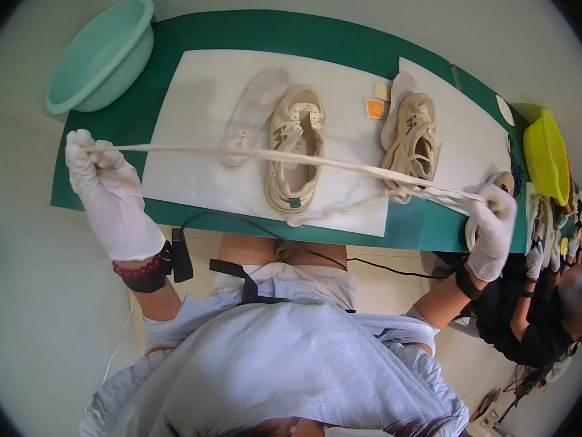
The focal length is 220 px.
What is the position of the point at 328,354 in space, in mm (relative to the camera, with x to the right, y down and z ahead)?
(43, 153, 216)

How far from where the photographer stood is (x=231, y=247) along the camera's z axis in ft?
1.806

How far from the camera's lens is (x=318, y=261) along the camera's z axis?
1.878ft

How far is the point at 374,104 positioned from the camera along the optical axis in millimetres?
416

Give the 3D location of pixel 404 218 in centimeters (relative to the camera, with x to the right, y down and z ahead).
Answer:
(24.4, -0.1, 43.9)

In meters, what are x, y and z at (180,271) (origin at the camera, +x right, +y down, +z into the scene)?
(-0.148, 0.072, 0.270)

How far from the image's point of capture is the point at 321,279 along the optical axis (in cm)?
54.1

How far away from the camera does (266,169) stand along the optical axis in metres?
0.394

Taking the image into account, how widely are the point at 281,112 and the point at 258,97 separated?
8.3cm

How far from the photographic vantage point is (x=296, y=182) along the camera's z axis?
1.233ft

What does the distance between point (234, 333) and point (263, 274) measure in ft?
1.127

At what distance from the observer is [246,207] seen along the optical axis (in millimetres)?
408

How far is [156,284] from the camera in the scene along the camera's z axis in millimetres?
225

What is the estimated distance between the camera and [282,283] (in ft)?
1.448
